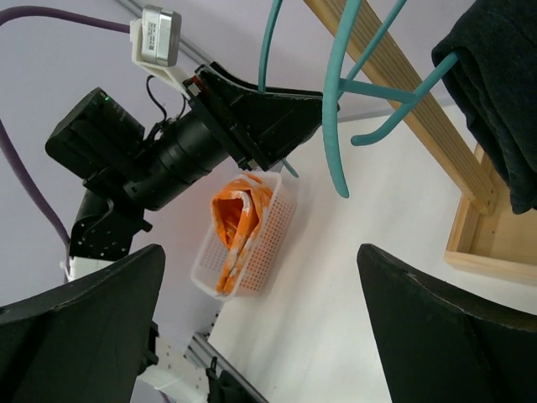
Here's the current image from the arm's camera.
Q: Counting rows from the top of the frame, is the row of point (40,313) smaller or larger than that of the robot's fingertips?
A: larger
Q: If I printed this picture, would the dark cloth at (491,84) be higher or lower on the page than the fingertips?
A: higher
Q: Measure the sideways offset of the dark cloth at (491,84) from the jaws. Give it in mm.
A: right: 134
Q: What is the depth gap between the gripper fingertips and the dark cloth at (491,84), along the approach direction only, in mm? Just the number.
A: 95
